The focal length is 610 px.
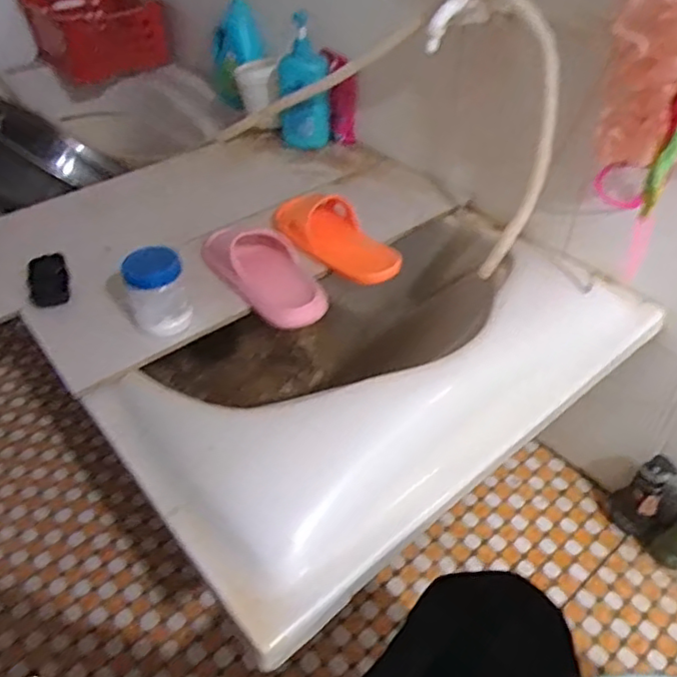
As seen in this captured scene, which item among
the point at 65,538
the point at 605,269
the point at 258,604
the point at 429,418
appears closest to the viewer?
the point at 258,604

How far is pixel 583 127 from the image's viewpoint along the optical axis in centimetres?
82.6

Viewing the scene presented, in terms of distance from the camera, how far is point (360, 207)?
1.180m

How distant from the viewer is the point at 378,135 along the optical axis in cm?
115.8

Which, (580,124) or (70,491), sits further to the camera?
(70,491)

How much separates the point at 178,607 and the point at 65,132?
142.1cm

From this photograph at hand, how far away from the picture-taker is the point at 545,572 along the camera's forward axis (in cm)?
104.3

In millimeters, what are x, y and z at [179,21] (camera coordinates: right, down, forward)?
(-472, -942, 1811)

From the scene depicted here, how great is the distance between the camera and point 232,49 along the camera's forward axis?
1347mm

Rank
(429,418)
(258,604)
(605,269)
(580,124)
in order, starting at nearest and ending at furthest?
(258,604)
(429,418)
(580,124)
(605,269)

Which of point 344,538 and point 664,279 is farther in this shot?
point 664,279

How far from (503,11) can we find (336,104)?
45.5 cm

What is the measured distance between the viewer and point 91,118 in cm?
184.7

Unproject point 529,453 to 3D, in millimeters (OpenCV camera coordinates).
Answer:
(381, 229, 1233)

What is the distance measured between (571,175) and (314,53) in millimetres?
550

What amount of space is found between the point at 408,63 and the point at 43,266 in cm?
65.3

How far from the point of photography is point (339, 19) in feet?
3.682

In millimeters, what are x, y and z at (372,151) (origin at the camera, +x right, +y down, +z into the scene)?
(67, -371, 1215)

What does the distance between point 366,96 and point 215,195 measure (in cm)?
33.4

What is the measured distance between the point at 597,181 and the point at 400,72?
0.385m

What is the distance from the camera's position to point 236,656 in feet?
3.055

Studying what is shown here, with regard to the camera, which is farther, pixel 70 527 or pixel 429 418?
pixel 70 527

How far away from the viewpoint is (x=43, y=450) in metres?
1.221
